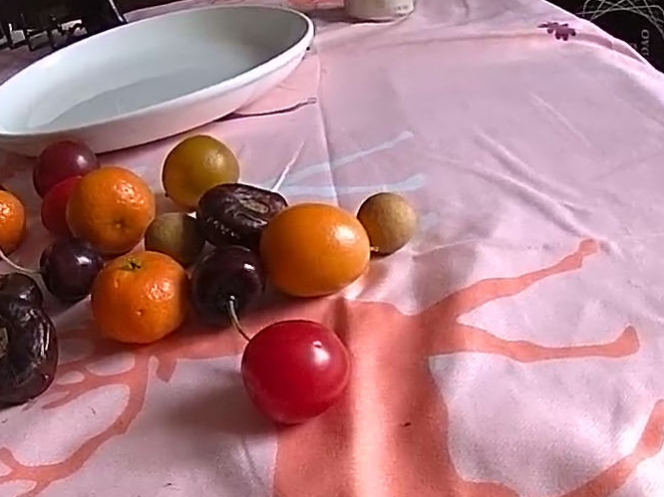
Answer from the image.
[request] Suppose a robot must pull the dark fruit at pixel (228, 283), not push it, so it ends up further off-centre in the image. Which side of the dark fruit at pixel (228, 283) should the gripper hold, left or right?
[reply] left
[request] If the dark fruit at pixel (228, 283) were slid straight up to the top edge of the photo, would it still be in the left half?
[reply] yes
